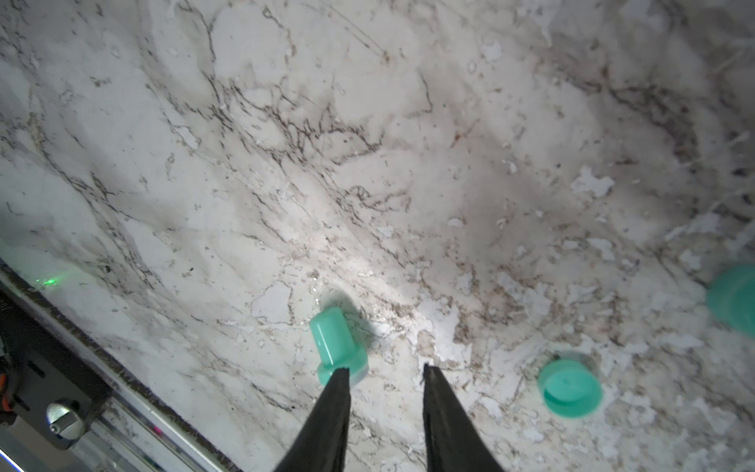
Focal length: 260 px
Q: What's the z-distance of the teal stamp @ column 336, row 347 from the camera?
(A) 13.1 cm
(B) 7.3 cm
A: A
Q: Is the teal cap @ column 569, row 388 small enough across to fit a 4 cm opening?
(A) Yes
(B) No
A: A
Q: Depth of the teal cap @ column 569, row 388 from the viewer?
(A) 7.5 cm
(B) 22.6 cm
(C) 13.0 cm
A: C
